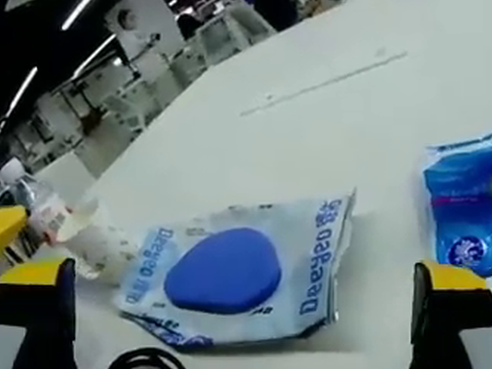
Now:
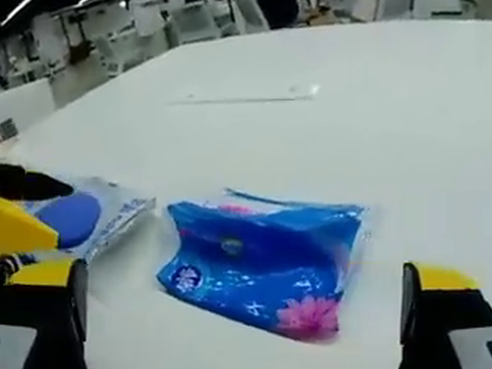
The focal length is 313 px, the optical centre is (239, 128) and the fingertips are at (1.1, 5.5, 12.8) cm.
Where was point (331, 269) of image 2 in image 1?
out of view
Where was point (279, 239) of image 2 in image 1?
out of view
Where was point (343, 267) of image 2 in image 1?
out of view
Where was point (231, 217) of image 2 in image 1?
out of view
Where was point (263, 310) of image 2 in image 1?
out of view
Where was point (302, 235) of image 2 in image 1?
out of view
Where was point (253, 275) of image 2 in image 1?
out of view
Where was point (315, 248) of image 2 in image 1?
out of view
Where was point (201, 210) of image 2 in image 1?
[462, 159]
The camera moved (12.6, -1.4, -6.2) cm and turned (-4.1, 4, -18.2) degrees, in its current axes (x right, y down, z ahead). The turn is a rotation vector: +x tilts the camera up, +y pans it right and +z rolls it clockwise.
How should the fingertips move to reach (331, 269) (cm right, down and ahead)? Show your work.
Same point in image 1: out of view, so can't triangulate
Depth ~ 16.6 cm
Right of the camera ~ 5.4 cm
Down from the camera ~ 8.4 cm
Offset = (right, down, depth) - fingertips = (5.4, 8.4, 16.6) - (1.1, 5.5, 12.8) = (4.3, 2.9, 3.8) cm
Would the fingertips close on that exact spot? no
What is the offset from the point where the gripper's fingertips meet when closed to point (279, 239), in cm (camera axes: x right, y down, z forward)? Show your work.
Same point in image 1: out of view, so can't triangulate
Depth ~ 18.6 cm
Right of the camera ~ 2.5 cm
Down from the camera ~ 7.0 cm
Offset = (right, down, depth) - fingertips = (2.5, 7.0, 18.6) - (1.1, 5.5, 12.8) = (1.4, 1.5, 5.8) cm
Would the fingertips close on that exact spot? no
